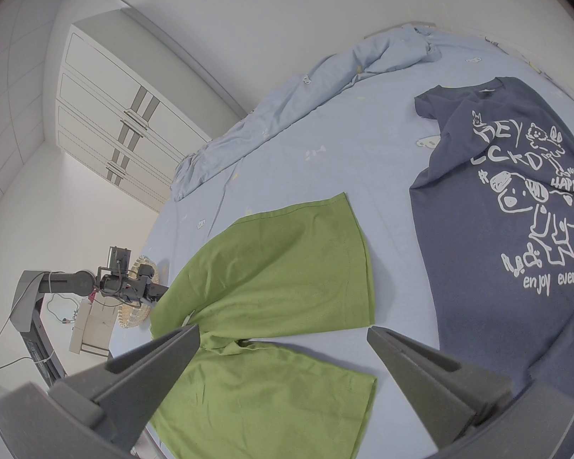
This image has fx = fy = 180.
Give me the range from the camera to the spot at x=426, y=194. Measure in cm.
19.2cm
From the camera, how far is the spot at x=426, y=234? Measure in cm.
17.2cm
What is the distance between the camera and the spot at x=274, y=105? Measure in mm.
595mm
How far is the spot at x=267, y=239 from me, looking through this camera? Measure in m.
0.275m
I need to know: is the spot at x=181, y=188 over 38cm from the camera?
yes
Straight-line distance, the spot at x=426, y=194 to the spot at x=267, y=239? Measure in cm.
22.5cm
